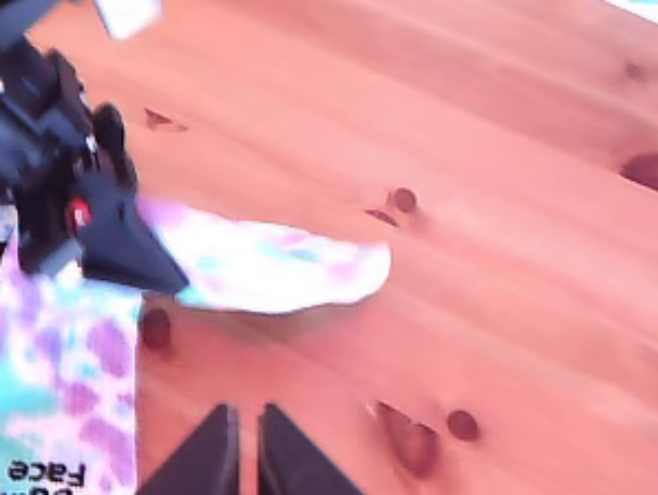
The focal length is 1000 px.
- What's the distance from my viewpoint to the wooden table at pixel (548, 199), in centimetres? Roughly is fine.
- about 54 cm
- Work out how far the surface at (91, 306) is from the camera's viewpoint. Answer in centimetres. Roughly is fine.
- about 45 cm
- Which is farther out, the surface at (467, 226) or the surface at (56, 164)?
- the surface at (467, 226)
- Say the depth of the surface at (149, 129). Answer in centimetres. Roughly is fine.
- about 56 cm
- Of the surface at (303, 332) and the surface at (142, 246), which one is farther from the camera?
- the surface at (303, 332)
- What's the depth to the surface at (155, 191), in centimetres? Roughly is fine.
- about 53 cm
